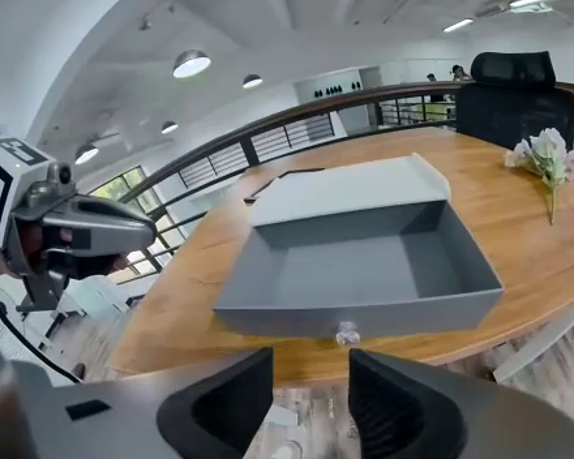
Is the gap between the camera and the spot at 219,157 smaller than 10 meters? Yes.
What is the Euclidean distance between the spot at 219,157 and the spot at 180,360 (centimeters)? 718.2
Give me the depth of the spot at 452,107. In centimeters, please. 247.1
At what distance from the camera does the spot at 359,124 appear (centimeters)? 589.1
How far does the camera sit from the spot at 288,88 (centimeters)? 541.6
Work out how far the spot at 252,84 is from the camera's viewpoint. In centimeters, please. 459.8
